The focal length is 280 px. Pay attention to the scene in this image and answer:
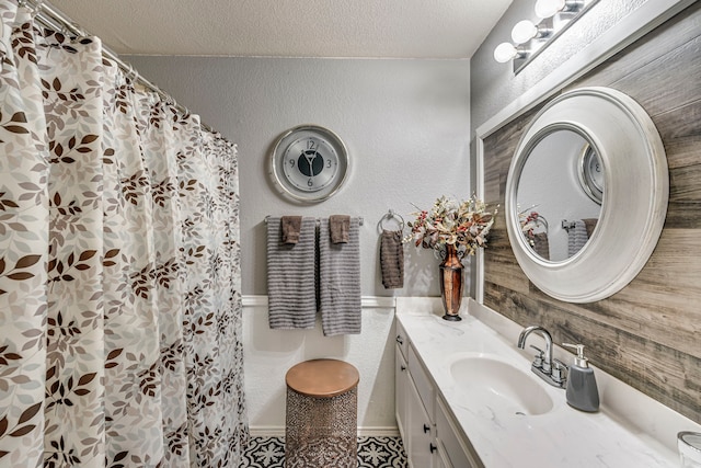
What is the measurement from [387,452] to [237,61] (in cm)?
264

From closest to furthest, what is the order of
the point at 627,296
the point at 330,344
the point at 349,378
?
1. the point at 627,296
2. the point at 349,378
3. the point at 330,344

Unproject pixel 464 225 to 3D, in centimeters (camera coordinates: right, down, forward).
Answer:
(64, -5, 155)

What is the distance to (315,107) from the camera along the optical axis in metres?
1.83

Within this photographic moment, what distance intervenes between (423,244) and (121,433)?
4.94 ft

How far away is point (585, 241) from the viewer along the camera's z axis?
92 centimetres

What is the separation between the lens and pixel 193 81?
183 cm

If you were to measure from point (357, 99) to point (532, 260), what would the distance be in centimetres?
139

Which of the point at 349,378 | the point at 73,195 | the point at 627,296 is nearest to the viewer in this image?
the point at 73,195

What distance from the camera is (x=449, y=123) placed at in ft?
6.03

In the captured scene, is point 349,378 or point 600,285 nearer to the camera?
point 600,285

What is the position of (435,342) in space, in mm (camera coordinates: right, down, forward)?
(410, 524, 1350)

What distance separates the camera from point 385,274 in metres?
1.76

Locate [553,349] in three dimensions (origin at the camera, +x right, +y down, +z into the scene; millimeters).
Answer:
(787, 446, 1082)

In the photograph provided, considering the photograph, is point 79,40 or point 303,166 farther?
point 303,166

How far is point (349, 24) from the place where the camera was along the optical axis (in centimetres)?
153

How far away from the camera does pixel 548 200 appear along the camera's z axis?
3.66 ft

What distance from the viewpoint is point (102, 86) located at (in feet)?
2.35

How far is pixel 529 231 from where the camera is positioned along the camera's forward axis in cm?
123

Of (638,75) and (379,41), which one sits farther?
(379,41)

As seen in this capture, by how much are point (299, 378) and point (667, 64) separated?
1.86 metres

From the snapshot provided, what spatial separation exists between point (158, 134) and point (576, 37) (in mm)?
1558

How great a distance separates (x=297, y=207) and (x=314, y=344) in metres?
0.91
